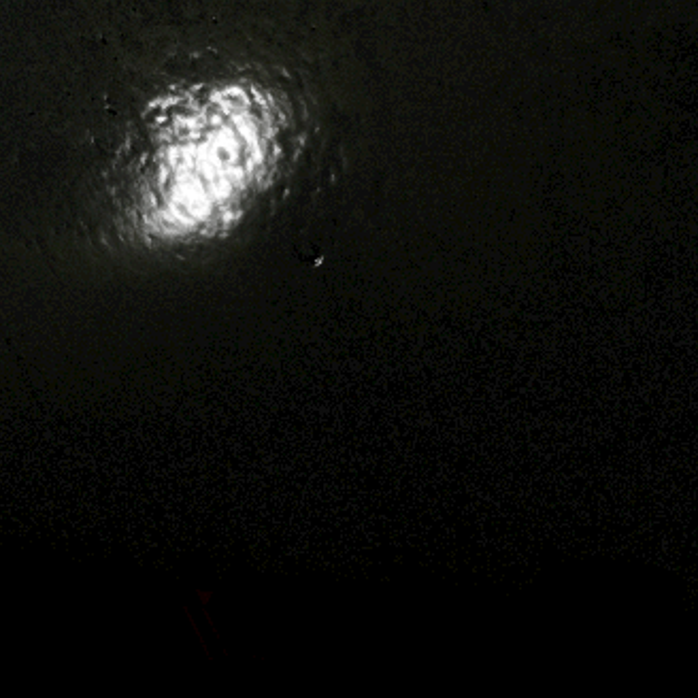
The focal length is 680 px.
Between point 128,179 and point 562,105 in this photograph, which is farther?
point 128,179

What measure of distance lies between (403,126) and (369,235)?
0.18m

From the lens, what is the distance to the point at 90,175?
1.09 m

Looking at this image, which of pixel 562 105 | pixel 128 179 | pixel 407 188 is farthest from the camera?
pixel 128 179

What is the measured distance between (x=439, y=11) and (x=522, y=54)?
0.36 feet

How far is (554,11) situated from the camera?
717 mm

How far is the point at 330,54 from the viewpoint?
835 mm

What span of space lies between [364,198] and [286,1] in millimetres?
280

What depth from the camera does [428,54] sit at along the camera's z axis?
79cm

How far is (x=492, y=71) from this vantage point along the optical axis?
78 centimetres

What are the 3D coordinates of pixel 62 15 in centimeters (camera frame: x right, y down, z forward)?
(-41, -48, 93)

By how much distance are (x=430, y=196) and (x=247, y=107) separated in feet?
0.94

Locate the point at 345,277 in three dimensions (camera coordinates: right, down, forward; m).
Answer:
(0.00, -0.12, 1.04)

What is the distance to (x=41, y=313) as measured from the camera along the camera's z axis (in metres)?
1.34

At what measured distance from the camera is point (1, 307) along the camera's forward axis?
4.50 ft

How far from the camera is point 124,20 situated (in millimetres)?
906

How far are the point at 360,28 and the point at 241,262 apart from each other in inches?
16.9

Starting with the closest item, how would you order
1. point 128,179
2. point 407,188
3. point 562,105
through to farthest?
point 562,105
point 407,188
point 128,179

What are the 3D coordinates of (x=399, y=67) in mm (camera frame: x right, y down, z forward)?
(64, -361, 816)

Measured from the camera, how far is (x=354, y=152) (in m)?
0.91

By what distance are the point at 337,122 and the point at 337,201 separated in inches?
4.6

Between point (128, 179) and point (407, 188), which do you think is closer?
point (407, 188)
